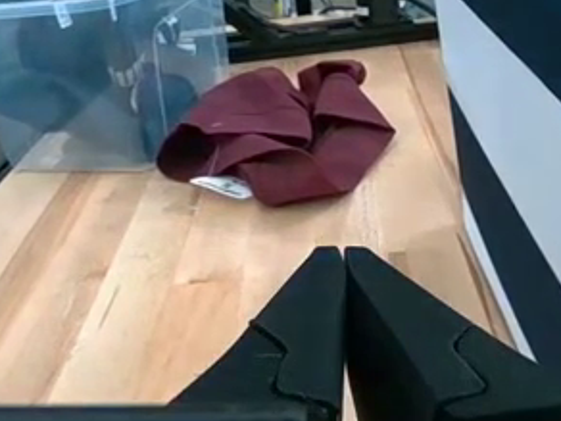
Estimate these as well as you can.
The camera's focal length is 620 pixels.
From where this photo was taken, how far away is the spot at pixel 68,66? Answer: 48.6 cm
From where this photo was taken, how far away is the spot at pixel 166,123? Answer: 53.4 cm
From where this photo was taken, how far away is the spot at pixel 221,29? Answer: 61.6 cm
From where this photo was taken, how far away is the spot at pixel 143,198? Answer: 48.9 cm
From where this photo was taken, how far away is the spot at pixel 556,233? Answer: 19.8 cm
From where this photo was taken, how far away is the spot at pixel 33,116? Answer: 52.5 cm
